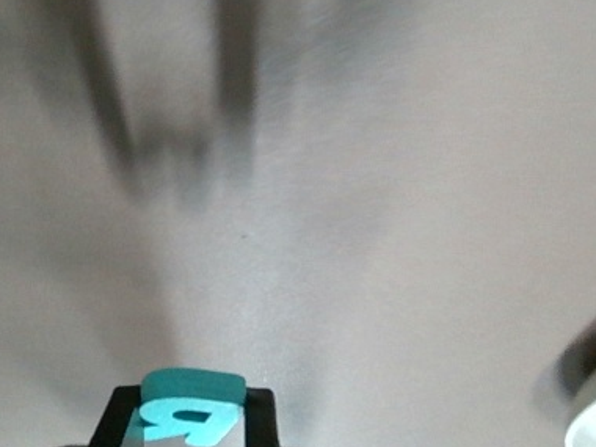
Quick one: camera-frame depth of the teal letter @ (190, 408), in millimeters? 147 millimeters or so.
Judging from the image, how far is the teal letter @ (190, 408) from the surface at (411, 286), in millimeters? Close to 116 millimeters.
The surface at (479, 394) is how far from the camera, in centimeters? 32.2 centimeters or so.
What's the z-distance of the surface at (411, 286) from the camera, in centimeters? Roughly 23.8 centimeters.
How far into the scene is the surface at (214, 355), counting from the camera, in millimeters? Its depth is about 279 millimeters.
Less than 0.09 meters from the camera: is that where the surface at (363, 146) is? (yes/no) no
